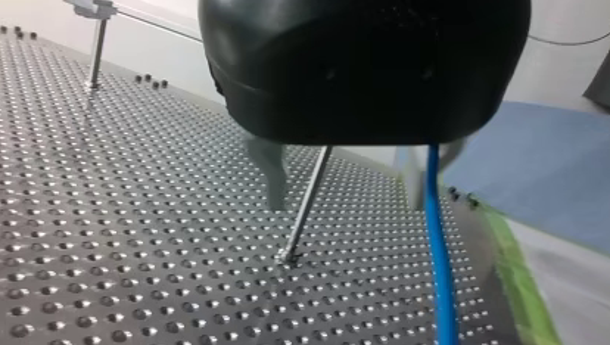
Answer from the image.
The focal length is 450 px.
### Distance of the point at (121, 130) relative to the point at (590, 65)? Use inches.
48.1 inches.

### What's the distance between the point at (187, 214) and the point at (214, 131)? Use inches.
9.6 inches.

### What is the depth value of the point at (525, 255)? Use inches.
21.3 inches.

